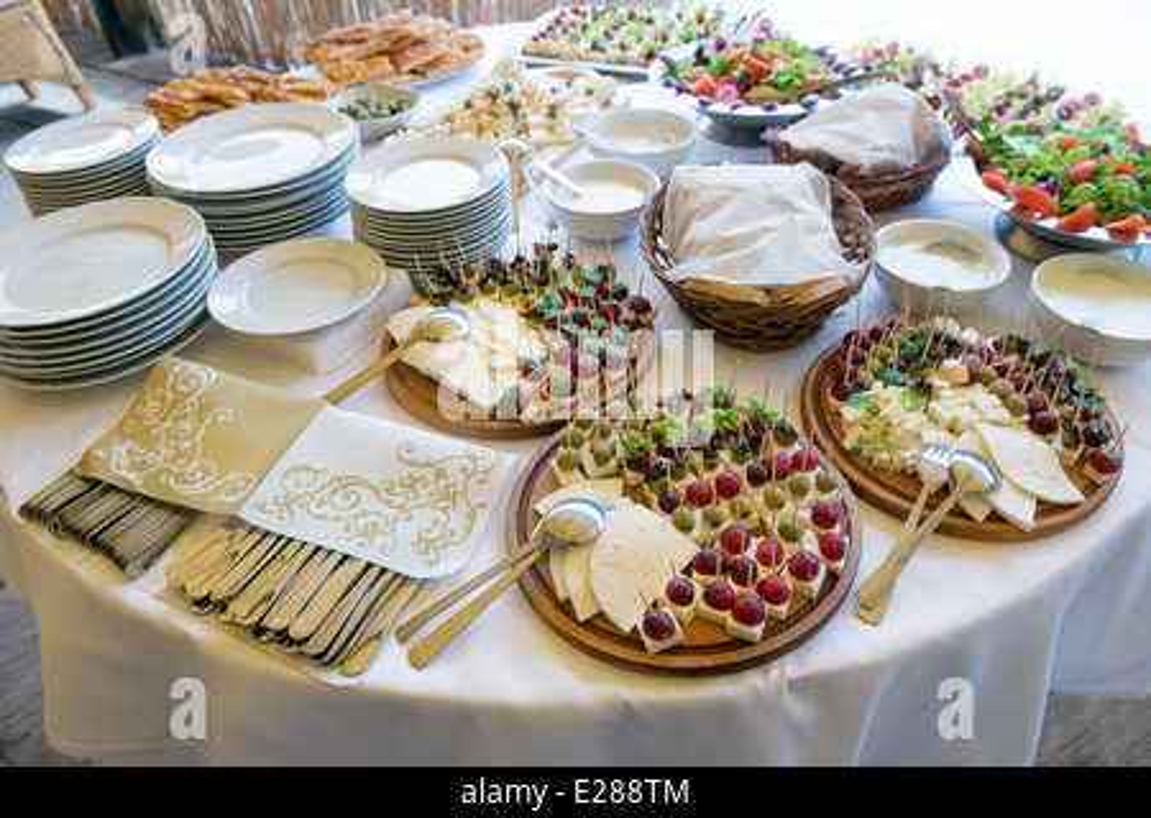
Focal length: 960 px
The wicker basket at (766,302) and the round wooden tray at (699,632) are 373 millimeters apart.
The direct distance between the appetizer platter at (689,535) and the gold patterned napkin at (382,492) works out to 293 millimeters.
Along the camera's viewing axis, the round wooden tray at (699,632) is 823 millimeters out.
